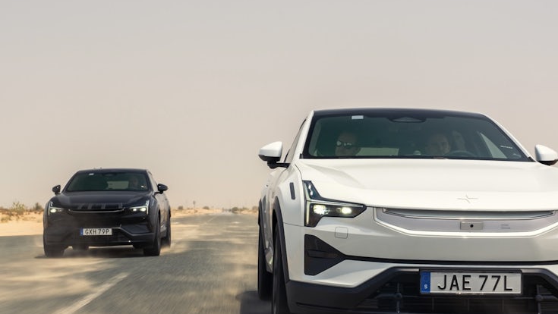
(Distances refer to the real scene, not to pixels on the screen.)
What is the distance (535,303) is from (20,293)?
6325mm

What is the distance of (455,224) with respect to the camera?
4.88 meters

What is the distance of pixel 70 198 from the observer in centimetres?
1497

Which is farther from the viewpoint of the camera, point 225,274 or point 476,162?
point 225,274

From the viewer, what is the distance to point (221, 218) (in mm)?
55191

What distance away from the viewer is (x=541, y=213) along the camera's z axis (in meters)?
4.96

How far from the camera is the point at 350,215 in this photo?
502 centimetres

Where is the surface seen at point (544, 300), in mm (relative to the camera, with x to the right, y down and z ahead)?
(1629, 882, 4865)

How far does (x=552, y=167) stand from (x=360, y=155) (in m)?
1.52

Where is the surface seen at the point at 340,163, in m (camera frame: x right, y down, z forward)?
(0.47, 0.05, 6.12)

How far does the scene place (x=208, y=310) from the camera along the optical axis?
757cm

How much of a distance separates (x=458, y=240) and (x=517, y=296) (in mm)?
504

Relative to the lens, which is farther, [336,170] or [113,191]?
[113,191]

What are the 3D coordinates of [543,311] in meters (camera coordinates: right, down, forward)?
(1.62, 0.94, 4.85)

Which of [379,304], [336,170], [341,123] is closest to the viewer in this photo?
[379,304]

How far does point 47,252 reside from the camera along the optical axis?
48.9ft

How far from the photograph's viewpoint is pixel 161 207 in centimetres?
1604

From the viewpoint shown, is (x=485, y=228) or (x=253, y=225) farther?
(x=253, y=225)

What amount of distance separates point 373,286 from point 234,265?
27.1 feet

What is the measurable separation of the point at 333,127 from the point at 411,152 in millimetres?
718

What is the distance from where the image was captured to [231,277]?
1089 centimetres

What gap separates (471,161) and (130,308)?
11.9 feet

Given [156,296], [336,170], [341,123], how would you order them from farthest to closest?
[156,296] > [341,123] > [336,170]
